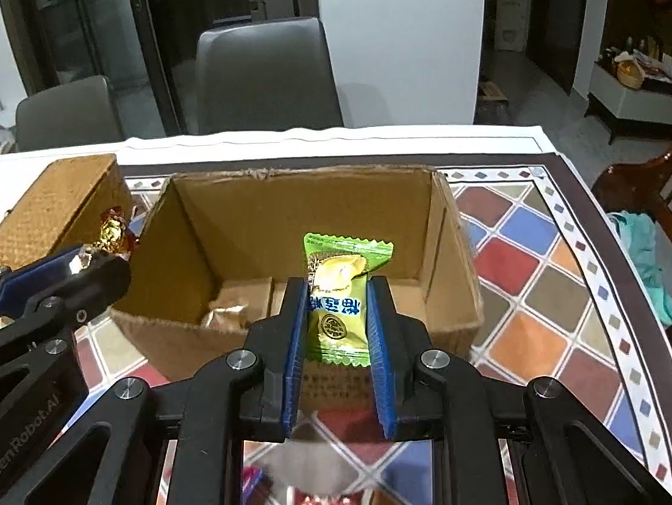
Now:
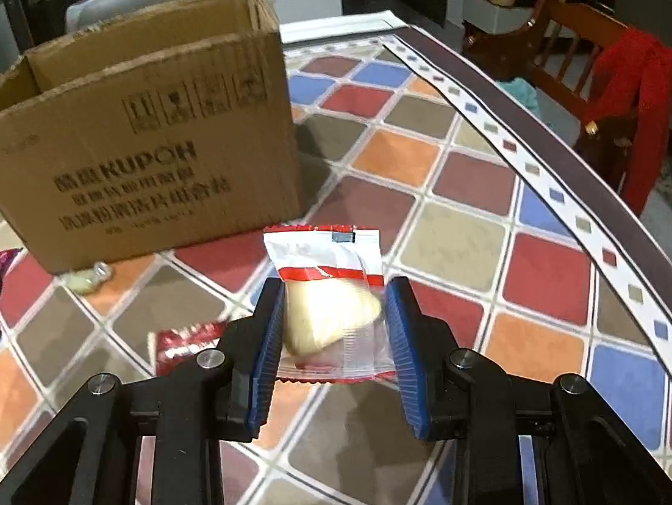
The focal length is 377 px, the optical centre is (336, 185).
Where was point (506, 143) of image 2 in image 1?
[622, 342]
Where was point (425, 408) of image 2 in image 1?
on the gripper
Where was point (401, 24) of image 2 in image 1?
[548, 145]
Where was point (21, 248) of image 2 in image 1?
hidden
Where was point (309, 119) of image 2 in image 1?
hidden
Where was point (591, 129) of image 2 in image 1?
out of view
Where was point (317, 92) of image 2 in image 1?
hidden
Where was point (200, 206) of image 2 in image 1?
[356, 399]
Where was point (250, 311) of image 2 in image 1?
[378, 483]
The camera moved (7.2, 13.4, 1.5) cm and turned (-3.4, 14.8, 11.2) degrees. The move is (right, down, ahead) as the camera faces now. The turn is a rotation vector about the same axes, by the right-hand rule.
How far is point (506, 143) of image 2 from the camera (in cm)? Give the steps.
Match in image 1: (622, 342)
Lens distortion: too large to triangulate
Depth ≈ 34.7 cm
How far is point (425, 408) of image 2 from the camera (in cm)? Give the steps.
Match in image 1: it moves with the camera, so can't triangulate
Depth ≈ 6.2 cm
